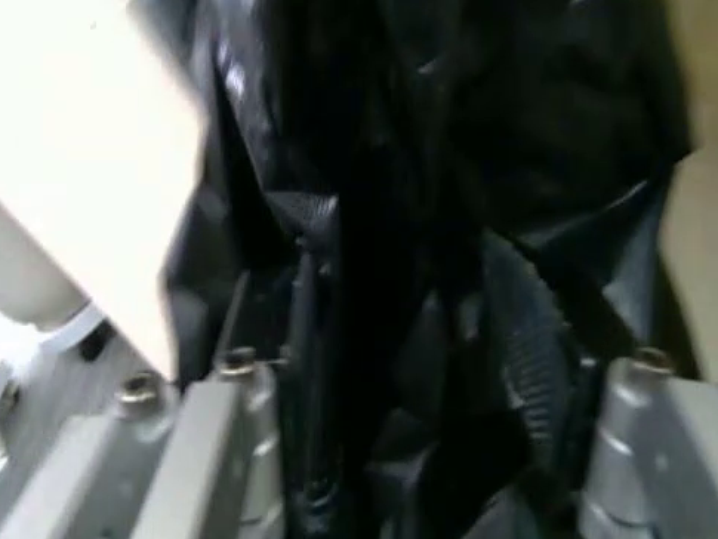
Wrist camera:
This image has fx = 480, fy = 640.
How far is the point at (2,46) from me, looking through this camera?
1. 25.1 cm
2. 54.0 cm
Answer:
2
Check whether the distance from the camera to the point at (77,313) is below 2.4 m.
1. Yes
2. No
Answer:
1
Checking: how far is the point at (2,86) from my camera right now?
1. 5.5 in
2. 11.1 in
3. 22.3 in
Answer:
3
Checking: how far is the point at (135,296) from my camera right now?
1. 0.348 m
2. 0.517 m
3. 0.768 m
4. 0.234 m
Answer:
3
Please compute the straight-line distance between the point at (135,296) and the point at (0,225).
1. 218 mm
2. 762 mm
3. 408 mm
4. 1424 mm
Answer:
3
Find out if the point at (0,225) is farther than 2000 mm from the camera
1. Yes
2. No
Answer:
2
